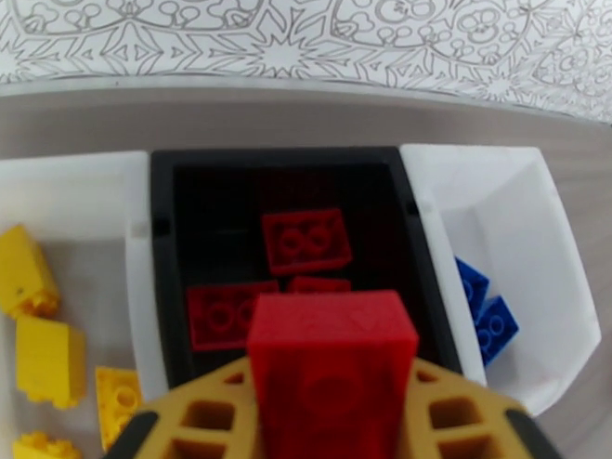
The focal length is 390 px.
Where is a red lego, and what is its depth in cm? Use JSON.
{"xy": [306, 242], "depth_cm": 21.1}
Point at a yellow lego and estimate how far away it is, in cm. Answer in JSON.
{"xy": [50, 347], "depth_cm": 13.5}
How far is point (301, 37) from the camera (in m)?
0.287
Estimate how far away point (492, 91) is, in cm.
39.2
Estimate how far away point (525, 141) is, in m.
0.368
